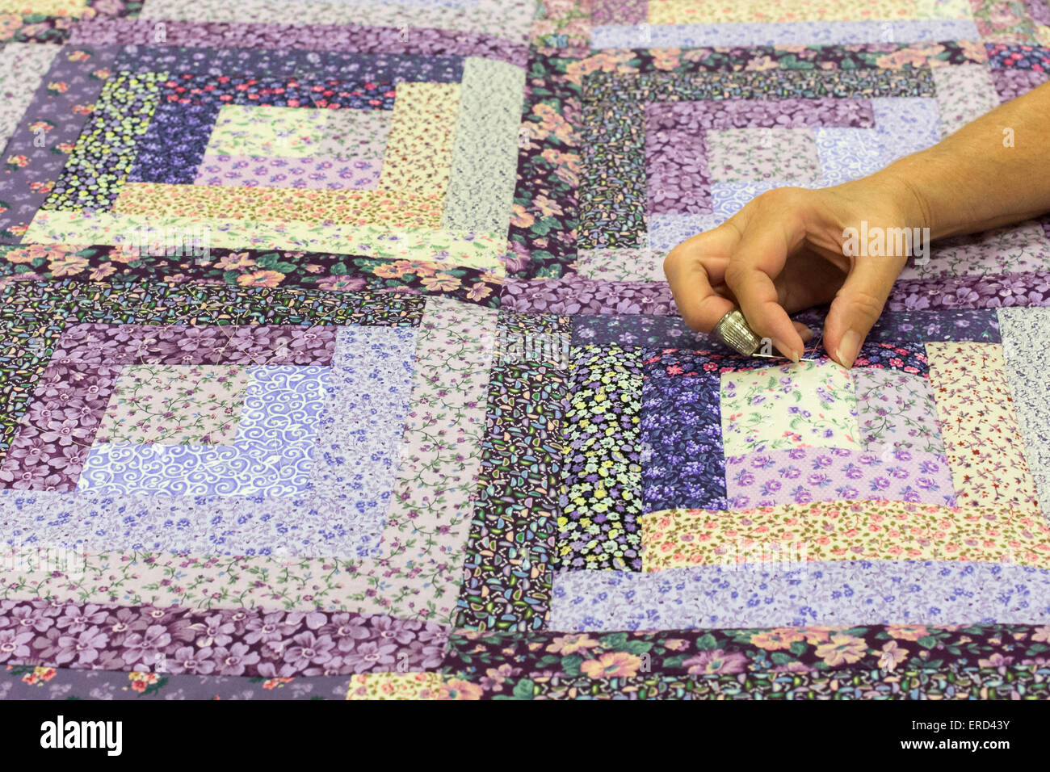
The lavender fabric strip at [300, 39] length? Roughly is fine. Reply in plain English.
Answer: That's around 9 inches.
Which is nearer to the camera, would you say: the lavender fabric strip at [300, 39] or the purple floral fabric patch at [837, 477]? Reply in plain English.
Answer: Should be the purple floral fabric patch.
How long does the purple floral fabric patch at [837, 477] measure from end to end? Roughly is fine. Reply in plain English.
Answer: It's about 3 inches long.
